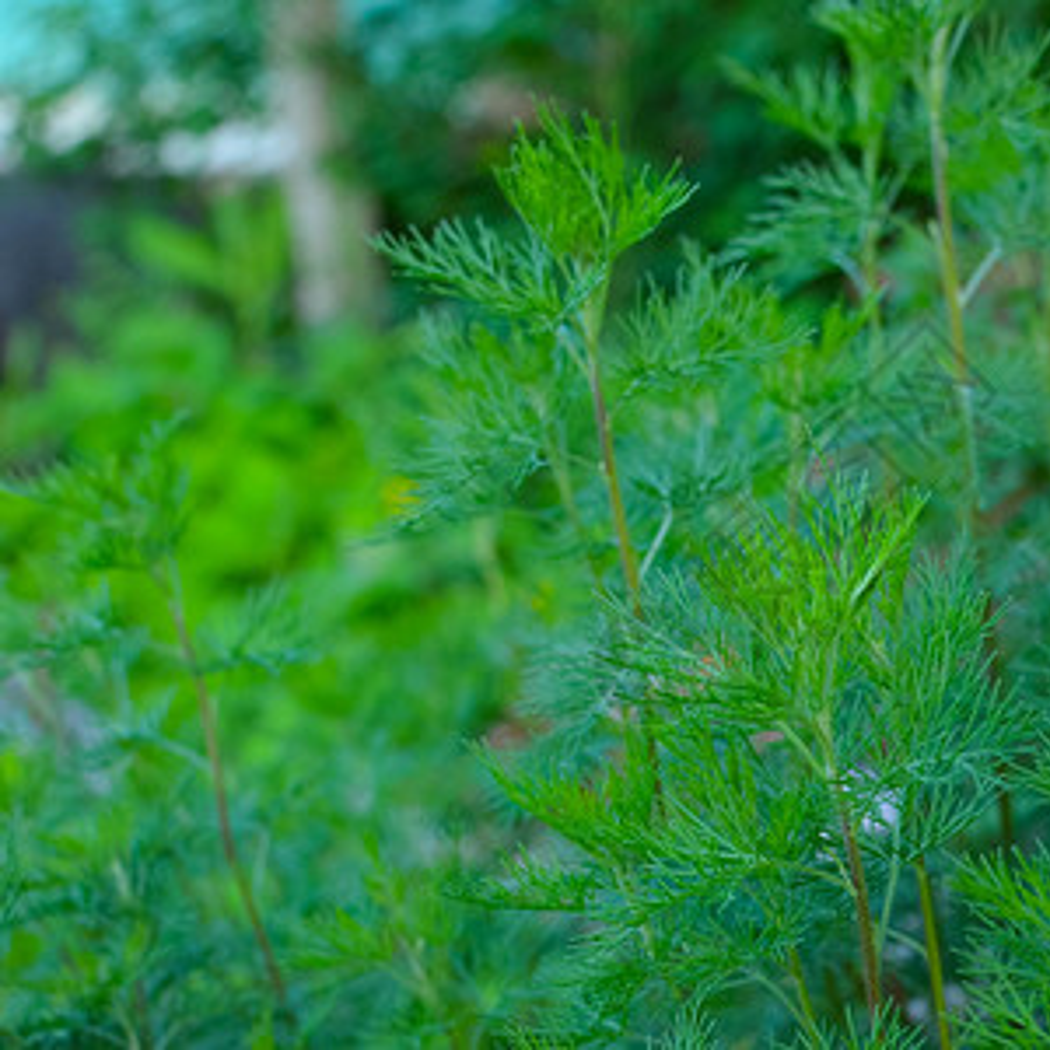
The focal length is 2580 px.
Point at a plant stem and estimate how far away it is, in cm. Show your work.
Position in the image: (950, 267)
Edge pixels: (936, 33), (971, 533)
Size in pixels = √((971 - 936)² + (533 - 33)²) = 501 px
Actual size ≈ 22.0 cm
Distance from the camera = focal length × actual size / size in pixels = 2580 × 22.0 / 501 = 113.3 cm
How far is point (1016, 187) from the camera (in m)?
1.25
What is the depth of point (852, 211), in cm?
117.8
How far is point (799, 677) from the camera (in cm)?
93.4
